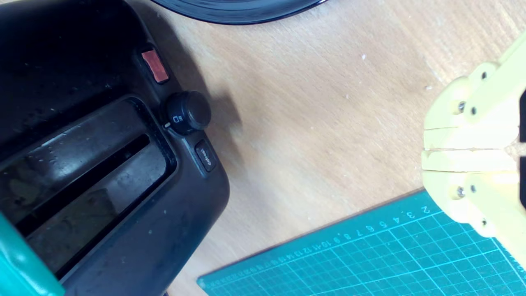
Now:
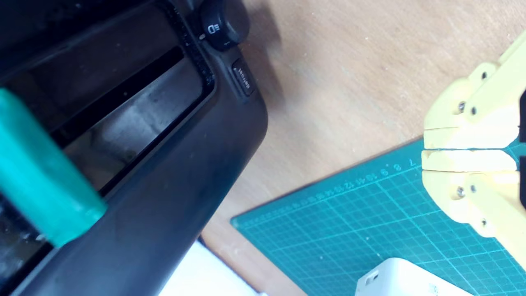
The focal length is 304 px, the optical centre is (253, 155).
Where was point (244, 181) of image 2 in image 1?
[211, 242]
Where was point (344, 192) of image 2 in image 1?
[303, 256]
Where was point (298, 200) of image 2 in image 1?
[261, 263]
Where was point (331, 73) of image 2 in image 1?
[285, 152]
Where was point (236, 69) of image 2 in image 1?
[198, 149]
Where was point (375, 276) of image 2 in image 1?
out of view
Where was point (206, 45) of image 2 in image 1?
[171, 131]
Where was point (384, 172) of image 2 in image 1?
[336, 240]
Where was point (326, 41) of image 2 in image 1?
[280, 127]
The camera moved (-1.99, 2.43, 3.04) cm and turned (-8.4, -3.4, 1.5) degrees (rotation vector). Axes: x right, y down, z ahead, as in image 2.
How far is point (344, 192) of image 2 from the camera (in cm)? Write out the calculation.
In image 1: (303, 256)
Lens distortion: small
With the camera's turn undone = (303, 256) rotated by (8.4, 3.4, -1.5) degrees = (322, 208)
Shift in x = 322 - 344 = -22 px
Pixels from centre = 322 - 253 = 69 px
Depth = (focal length * move right - pixels from centre * move ahead) / shift = (304 * (-1.99) - 69 * 3.04) / (-22) = (-604.96 - 209.76) / (-22) = -814.72 / (-22) = 37.0 cm
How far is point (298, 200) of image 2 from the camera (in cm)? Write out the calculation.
In image 1: (261, 263)
Lens distortion: small
With the camera's turn undone = (261, 263) rotated by (8.4, 3.4, -1.5) degrees = (281, 215)
Shift in x = 281 - 298 = -17 px
Pixels from centre = 281 - 253 = 28 px
Depth = (focal length * move right - pixels from centre * move ahead) / shift = (304 * (-1.99) - 28 * 3.04) / (-17) = (-604.96 - 85.12) / (-17) = -690.08 / (-17) = 40.6 cm
